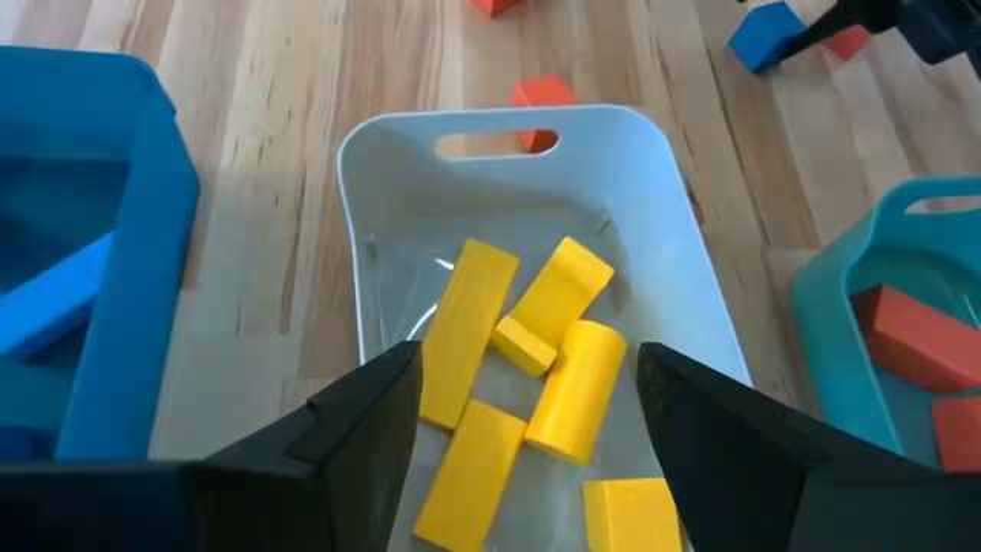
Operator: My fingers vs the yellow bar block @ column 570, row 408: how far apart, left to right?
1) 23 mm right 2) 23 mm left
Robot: 1) 23 mm right
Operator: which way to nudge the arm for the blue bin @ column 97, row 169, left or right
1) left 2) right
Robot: 1) left
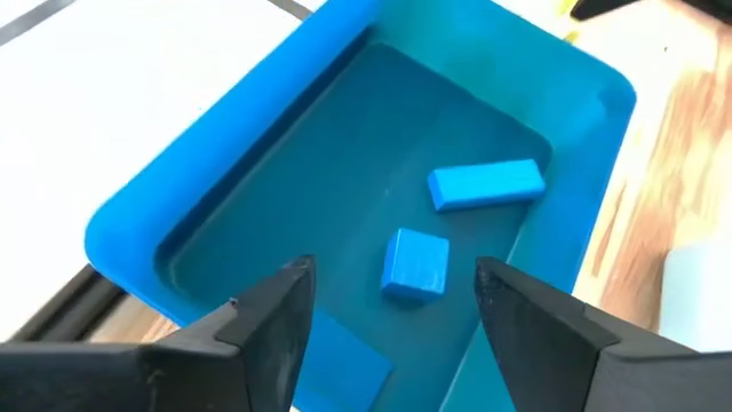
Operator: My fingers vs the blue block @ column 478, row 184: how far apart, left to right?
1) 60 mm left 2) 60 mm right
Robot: 2) 60 mm right
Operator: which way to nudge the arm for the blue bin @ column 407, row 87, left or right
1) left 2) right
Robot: 2) right
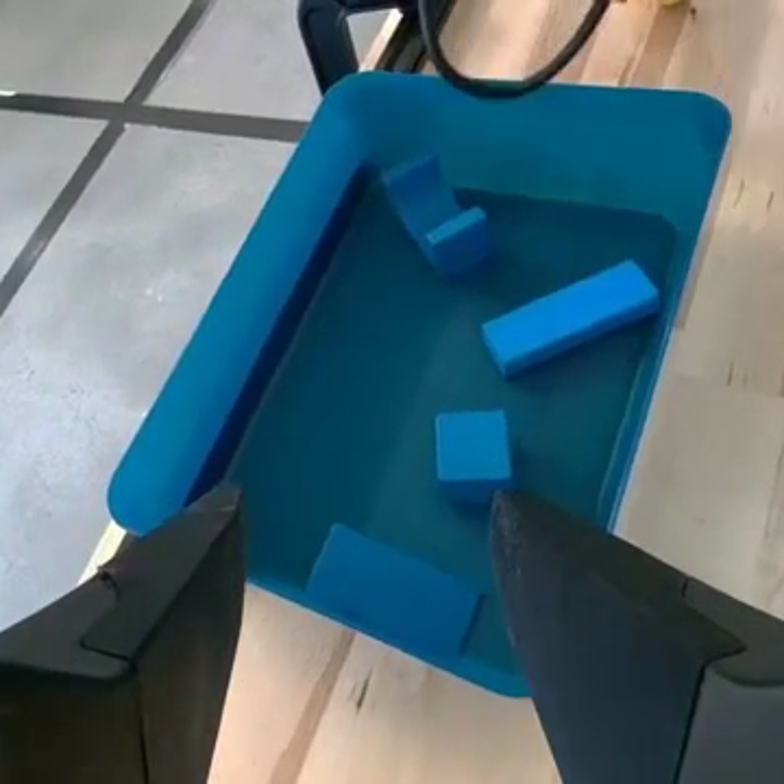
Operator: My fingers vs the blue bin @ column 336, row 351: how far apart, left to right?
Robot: 2 mm left
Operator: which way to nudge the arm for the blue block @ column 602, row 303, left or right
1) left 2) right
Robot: 2) right
